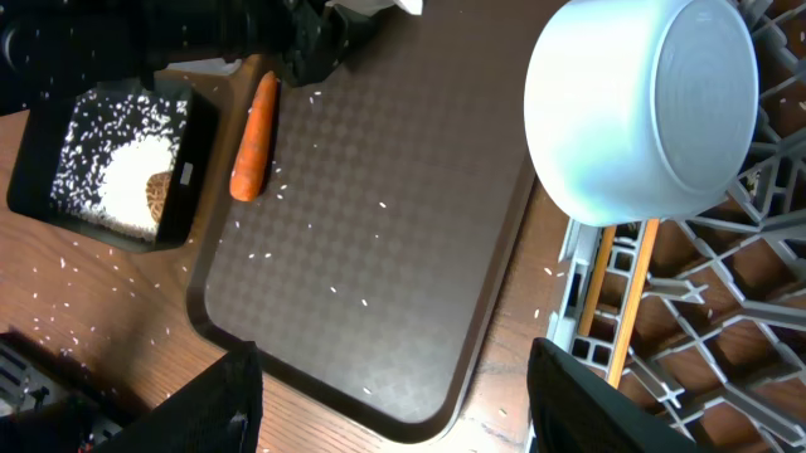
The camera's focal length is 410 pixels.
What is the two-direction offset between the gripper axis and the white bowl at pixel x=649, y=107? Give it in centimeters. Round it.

10 right; 5 up

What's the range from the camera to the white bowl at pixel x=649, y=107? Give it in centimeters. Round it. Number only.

16

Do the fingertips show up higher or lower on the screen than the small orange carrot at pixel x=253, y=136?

lower

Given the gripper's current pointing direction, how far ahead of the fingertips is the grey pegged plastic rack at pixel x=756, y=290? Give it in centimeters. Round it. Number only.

15

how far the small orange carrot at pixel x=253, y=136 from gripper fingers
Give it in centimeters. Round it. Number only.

36

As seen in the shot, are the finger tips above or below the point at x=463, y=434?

above

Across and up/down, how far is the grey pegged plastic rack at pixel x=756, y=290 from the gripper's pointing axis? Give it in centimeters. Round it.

23 right; 8 down

